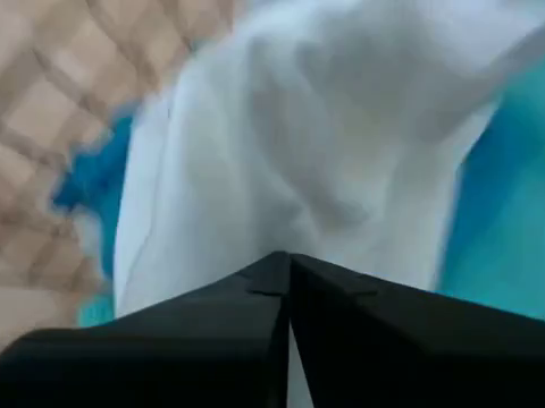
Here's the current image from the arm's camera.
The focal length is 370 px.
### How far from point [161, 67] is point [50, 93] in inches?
3.3 in

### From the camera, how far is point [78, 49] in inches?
10.7 in

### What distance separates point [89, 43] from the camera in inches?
10.8 in

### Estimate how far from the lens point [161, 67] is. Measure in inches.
10.5 in

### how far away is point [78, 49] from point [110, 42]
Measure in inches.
1.0 in

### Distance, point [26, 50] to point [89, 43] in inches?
1.9 in

